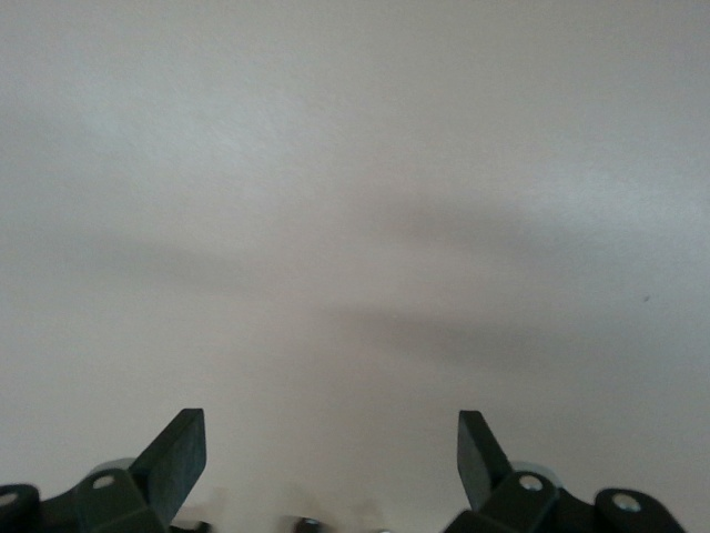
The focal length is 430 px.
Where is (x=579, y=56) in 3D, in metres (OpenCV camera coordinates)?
(0.162, -0.157, 0.312)

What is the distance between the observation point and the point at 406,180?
0.332m

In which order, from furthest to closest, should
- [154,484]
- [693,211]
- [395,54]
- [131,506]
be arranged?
[693,211] > [395,54] > [154,484] > [131,506]

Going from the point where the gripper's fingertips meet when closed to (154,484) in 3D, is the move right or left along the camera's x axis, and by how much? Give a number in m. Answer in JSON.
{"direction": "left", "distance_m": 0.045}

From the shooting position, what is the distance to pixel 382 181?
0.332 meters

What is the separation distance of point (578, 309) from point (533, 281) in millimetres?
46

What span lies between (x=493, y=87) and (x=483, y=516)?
1.004 ft

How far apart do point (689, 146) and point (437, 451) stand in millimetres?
317

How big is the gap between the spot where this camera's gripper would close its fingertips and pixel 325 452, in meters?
0.239

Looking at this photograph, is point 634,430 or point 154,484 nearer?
point 154,484

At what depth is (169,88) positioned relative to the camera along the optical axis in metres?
0.320

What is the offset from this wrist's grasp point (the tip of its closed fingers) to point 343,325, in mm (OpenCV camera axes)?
(-2, -17, 193)

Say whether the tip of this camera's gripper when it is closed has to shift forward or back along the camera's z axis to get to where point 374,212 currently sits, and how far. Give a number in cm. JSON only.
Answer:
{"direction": "forward", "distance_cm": 17.3}

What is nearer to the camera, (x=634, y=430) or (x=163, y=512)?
(x=163, y=512)

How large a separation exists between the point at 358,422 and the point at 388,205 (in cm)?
18.8

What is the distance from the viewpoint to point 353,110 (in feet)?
1.056

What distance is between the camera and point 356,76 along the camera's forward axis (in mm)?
317

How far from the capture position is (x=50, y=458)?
0.387m

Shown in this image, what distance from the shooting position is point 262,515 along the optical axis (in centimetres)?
39.6

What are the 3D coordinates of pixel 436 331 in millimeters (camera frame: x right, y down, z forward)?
(65, 50, 357)

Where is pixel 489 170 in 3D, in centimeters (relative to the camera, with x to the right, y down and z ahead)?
(10.1, -7.7, 32.9)

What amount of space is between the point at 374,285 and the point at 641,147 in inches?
9.06

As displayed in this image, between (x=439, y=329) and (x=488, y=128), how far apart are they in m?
0.162

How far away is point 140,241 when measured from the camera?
344 millimetres

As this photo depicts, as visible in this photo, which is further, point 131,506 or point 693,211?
point 693,211

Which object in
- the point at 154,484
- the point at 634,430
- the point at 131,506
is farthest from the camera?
the point at 634,430

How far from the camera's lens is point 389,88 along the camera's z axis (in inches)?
12.53
